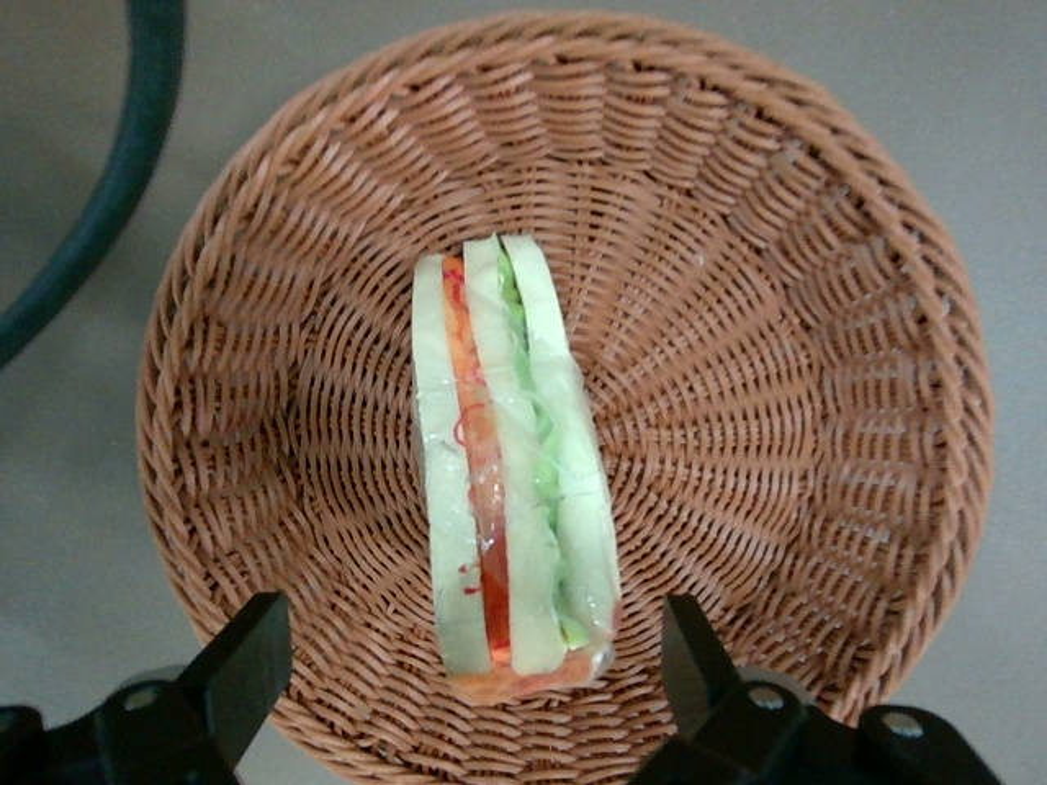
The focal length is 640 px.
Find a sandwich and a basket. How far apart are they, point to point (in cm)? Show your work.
Sandwich: pixel (511, 524), depth ≈ 16.8 cm
Basket: pixel (786, 409), depth ≈ 24.8 cm
Gap in the image plane ≈ 10.9 cm
Depth gap = 24.8 - 16.8 = 8.0 cm
Distance = √(gap in the image plane² + depth gap²) = √(10.9² + 8.0²) = 13.5 cm
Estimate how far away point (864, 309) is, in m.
0.22
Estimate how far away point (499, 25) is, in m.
0.20
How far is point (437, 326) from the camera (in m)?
0.21
